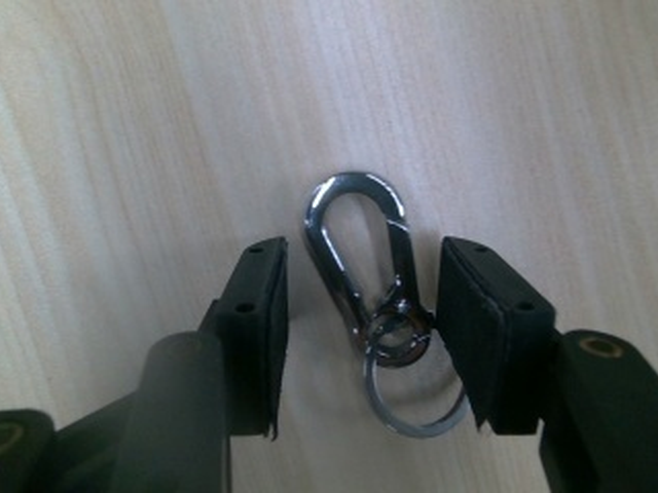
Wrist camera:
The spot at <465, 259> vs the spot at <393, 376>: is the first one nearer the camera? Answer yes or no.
yes
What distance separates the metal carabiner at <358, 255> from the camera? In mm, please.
The metal carabiner at <358, 255> is at a depth of 112 mm.
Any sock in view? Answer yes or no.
no
